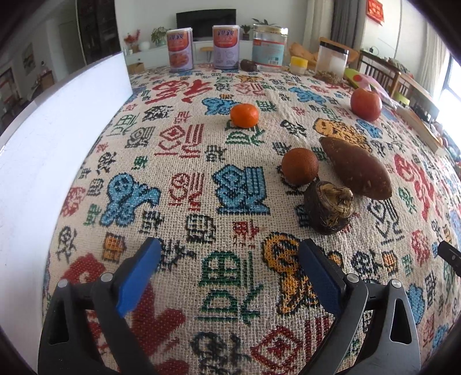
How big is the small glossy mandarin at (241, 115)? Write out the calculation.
Physical size ~ 3.3 cm
Edge pixels: (229, 115), (259, 115)
Size in the image = 259 - 229 = 30 px
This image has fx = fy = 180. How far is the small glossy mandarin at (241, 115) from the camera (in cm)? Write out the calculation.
Distance = focal length * physical size / size in the image = 180 * 3.3 / 30 = 19.8 cm
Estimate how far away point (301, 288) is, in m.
0.096
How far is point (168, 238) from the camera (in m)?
0.118
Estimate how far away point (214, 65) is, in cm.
36.6
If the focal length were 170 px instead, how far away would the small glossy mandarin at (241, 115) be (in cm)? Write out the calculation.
Distance = focal length * physical size / size in the image = 170 * 3.3 / 30 = 18.7 cm
